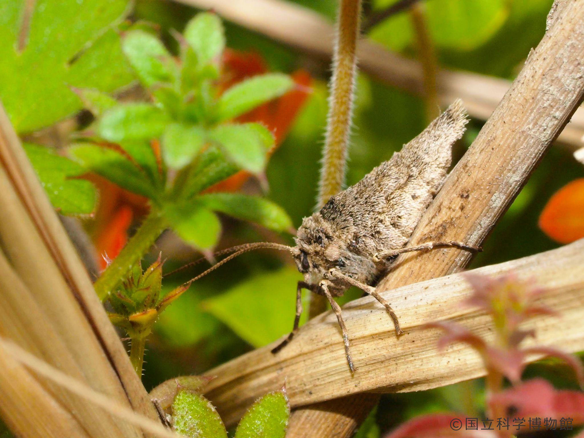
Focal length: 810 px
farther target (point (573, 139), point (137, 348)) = point (573, 139)
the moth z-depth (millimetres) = 64
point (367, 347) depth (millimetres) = 57
